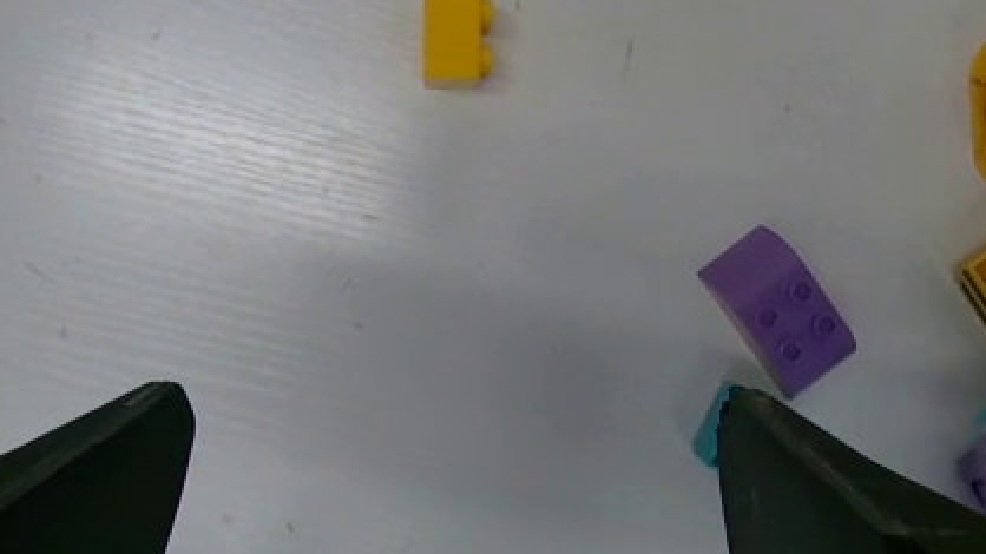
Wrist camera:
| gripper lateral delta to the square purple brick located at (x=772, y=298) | 4.5 in right. |
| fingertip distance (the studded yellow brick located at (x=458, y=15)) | 7.8 in. |
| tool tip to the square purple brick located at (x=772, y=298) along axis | 5.4 in. |
